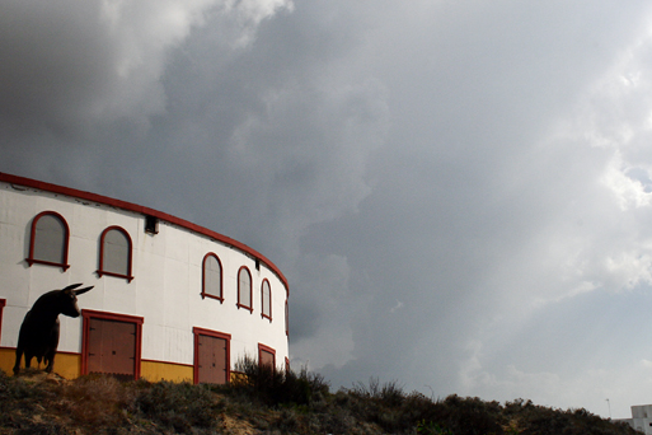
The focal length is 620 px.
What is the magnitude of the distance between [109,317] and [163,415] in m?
6.96

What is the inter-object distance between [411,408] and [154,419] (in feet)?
30.2

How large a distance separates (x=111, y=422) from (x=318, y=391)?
8.61 meters

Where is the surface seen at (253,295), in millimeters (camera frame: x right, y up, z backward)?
(-3266, -3536, -28314)

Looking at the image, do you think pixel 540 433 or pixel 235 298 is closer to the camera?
pixel 540 433

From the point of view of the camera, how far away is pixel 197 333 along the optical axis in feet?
78.4

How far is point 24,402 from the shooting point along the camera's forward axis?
13988 millimetres

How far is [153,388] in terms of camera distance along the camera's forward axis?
54.4 feet

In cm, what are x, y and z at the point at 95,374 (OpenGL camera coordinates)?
(-716, -490, -1967)

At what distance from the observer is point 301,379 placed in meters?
20.2

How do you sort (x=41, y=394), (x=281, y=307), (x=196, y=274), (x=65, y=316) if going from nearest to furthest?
1. (x=41, y=394)
2. (x=65, y=316)
3. (x=196, y=274)
4. (x=281, y=307)

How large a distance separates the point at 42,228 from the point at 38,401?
23.5 feet

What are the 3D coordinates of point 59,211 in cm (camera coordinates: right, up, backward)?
(-865, 18, -2049)

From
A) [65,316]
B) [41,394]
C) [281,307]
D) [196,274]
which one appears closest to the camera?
[41,394]

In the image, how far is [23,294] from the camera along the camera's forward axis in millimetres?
19072

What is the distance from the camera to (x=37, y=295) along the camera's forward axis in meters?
19.3

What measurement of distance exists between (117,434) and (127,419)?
1017 mm

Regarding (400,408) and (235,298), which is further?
(235,298)

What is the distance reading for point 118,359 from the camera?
823 inches

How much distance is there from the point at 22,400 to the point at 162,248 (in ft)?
31.2

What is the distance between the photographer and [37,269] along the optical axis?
64.2 ft

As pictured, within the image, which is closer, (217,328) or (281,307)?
(217,328)

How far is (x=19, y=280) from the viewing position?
1910 cm
